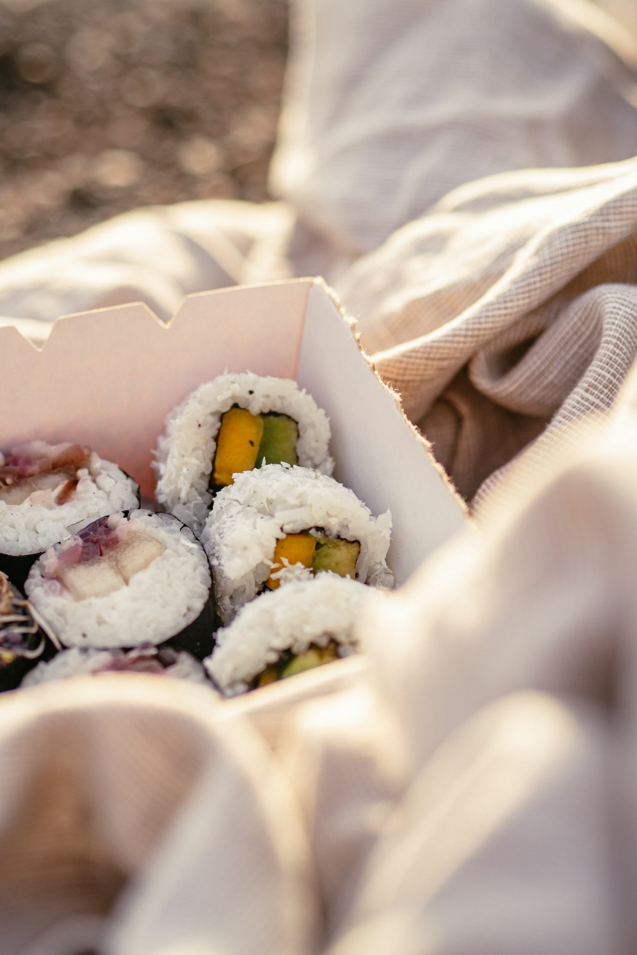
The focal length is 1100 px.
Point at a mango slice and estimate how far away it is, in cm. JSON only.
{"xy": [236, 444], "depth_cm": 29.0}
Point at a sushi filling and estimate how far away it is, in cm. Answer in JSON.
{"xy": [103, 558], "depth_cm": 26.3}
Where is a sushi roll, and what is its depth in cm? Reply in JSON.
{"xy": [292, 535], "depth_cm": 26.7}
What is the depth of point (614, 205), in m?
0.305
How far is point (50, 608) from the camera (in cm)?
25.3
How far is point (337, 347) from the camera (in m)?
0.299
